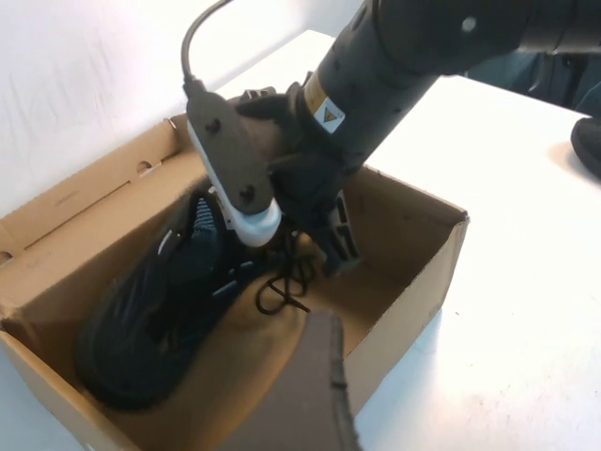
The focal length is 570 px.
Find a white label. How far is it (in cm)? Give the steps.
Pixel: (329, 115)
Opposite edges: (319, 106), (338, 125)
Apparent span = √((338 − 319)² + (125 − 106)²) = 27 px
Actual span ≈ 1.5 cm
Depth = focal length × actual span / apparent span = 570 × 1.5 / 27 = 31.7 cm
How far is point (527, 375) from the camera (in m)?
0.505
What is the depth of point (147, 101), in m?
0.767
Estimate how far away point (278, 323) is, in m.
0.553
